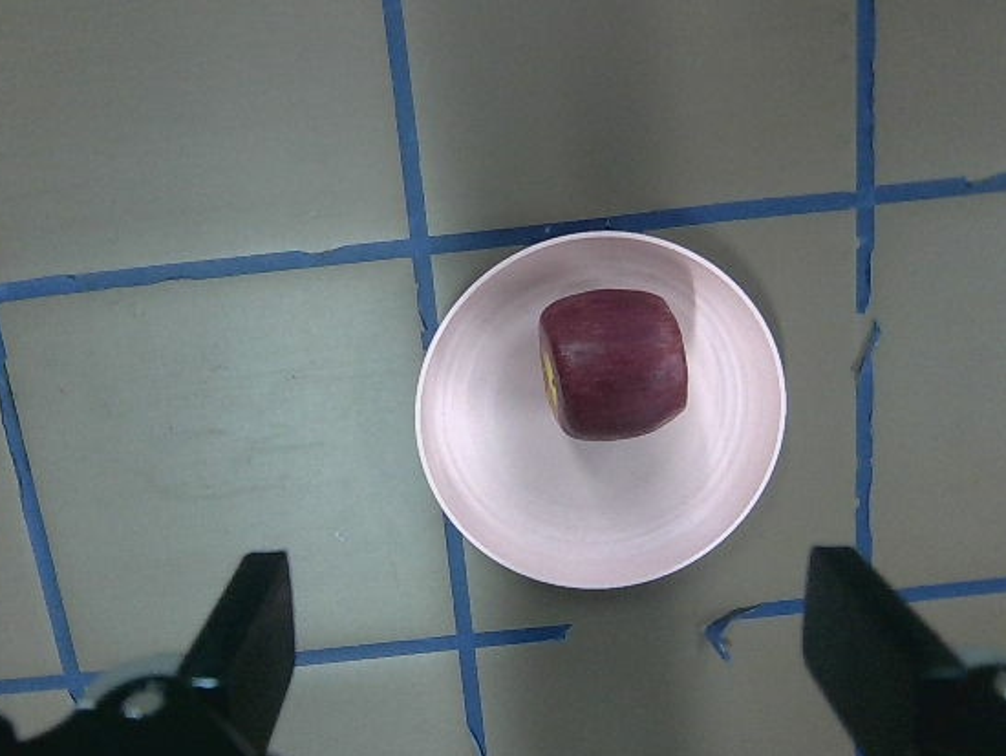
Operator: How much jaw opening does the apple require?
Robot: 67 mm
Operator: The apple is how far from the camera?
Robot: 401 mm
